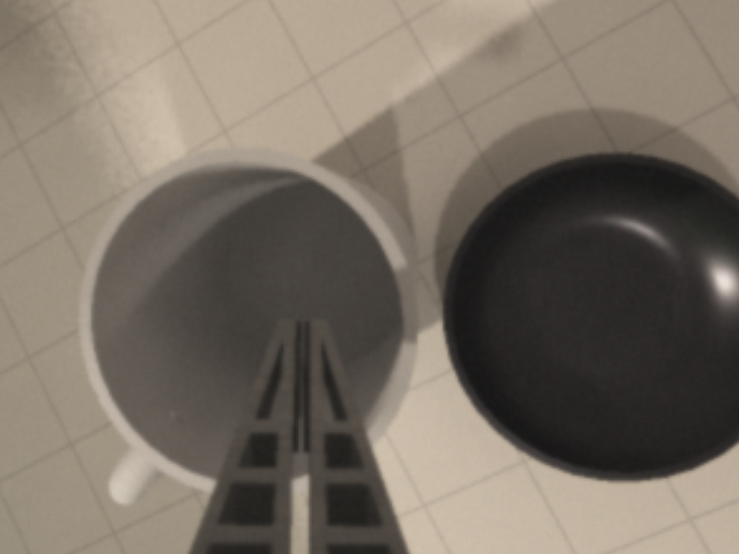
How far does the mug located at (223, 297) lie from the point of view of this shot?
227mm
How far does the arm still need to advance before the fingertips are even with the bowl located at (621, 317)?
63mm
Would you say the surface at (51, 363) is less than 410mm from the gripper's fingertips? Reply YES or NO.
YES
Advance the TCP 80mm along its approach direction: would it remain short of the surface at (484, 446)? Reply YES or NO.
NO
Which side would I find the bowl located at (621, 317) on relative to my fingers, left or right?
right
